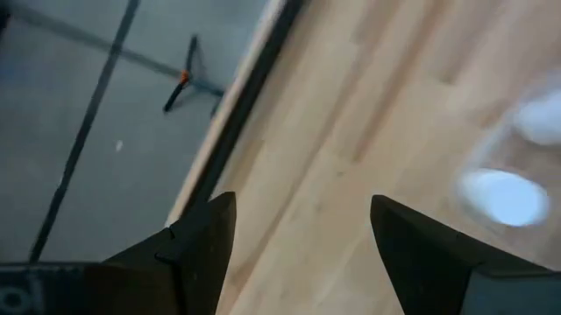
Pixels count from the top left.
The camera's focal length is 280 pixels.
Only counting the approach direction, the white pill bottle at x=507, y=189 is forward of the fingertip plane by 9 cm.
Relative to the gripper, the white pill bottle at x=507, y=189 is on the right.
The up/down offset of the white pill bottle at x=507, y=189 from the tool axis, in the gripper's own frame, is 4 cm down.
